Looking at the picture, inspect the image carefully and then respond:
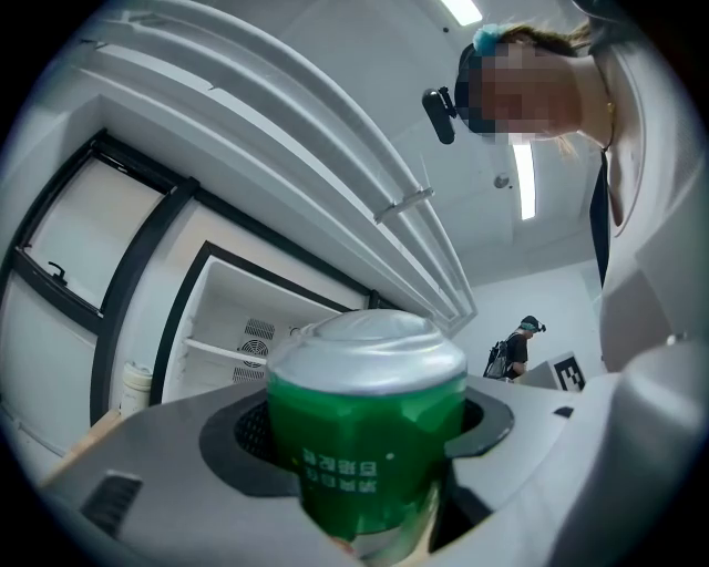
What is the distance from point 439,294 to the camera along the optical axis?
6.626 ft

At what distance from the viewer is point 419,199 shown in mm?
870

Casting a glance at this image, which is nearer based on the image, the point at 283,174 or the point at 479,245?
the point at 283,174

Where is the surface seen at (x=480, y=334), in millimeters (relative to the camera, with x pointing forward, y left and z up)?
(2257, -1981, -803)

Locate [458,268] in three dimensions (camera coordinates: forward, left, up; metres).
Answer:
(1.456, -0.976, 0.158)

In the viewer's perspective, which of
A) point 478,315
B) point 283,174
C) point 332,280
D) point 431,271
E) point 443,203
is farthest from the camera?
point 478,315

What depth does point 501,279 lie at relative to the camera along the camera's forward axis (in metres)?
2.347

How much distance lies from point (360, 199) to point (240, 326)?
927 millimetres

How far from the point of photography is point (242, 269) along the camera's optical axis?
28.0 cm

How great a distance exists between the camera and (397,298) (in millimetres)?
1763

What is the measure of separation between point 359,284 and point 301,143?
118.8 centimetres

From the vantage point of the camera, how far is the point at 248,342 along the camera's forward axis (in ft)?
1.352

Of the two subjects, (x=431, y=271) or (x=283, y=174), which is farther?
(x=431, y=271)

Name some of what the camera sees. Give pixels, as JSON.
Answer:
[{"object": "ceiling lamp", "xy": [523, 182]}]

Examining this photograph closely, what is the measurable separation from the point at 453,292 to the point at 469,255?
1.644 metres

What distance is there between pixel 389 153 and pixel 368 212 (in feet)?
1.476

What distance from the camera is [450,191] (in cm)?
195.2

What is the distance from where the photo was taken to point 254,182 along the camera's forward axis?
698 mm
